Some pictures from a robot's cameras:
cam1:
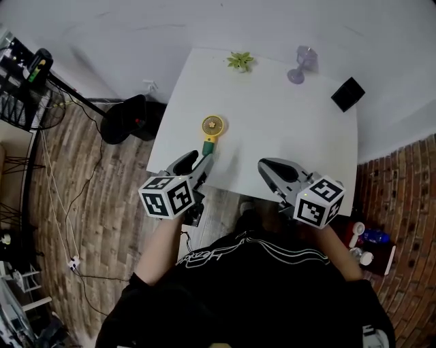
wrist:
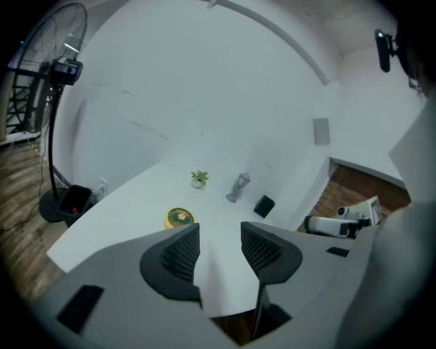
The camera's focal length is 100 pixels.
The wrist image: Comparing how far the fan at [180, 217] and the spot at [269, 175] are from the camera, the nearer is the fan at [180, 217].
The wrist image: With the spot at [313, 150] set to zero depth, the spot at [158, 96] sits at -24.1 centimetres.
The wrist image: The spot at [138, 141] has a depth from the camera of 49.5 centimetres.
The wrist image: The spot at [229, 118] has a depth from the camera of 54.4 centimetres.
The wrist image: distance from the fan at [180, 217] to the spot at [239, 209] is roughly 39.5 centimetres
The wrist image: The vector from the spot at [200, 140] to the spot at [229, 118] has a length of 20.9 centimetres.
